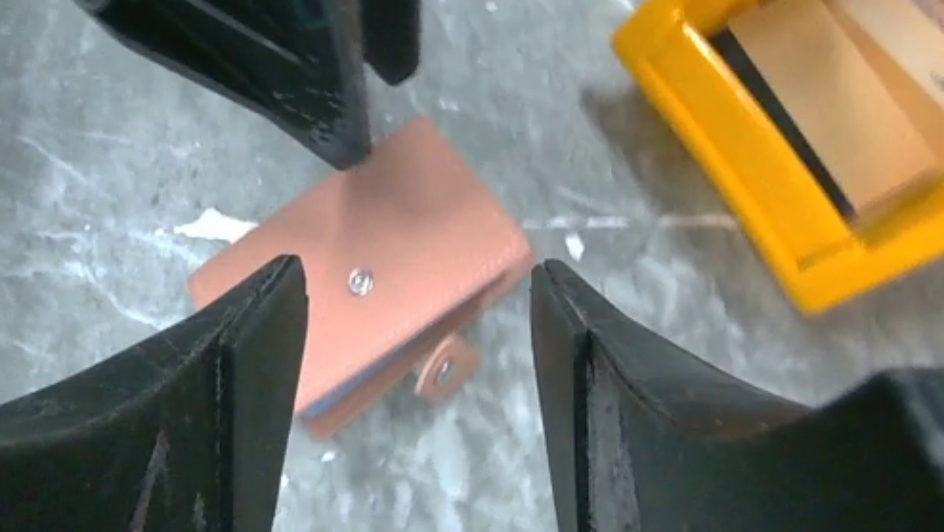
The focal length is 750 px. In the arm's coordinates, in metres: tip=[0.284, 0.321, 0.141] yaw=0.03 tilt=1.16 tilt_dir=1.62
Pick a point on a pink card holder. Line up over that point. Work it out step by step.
Pink card holder: pixel (404, 242)
Going straight down, the gripper lands at: (446, 312)
Offset right in the image ~ -0.014 m
Offset up in the image ~ 0.023 m
Image right, in the arm's axes = (cos(yaw), sin(yaw)) = (cos(0.03), sin(0.03)) = (1.000, 0.030)
Image up, in the arm's axes = (-sin(yaw), cos(yaw)) = (-0.030, 1.000)
Move = offset right * image right + offset up * image up = -0.014 * (1.000, 0.030) + 0.023 * (-0.030, 1.000) = (-0.015, 0.023) m
Goal = tip + move = (0.284, 0.321) + (-0.015, 0.023) = (0.269, 0.344) m
Distance to move = sqrt((-0.015)**2 + 0.023**2) = 0.027 m
Lined up already (within 0.02 m)? 0.027 >= 0.02, so no
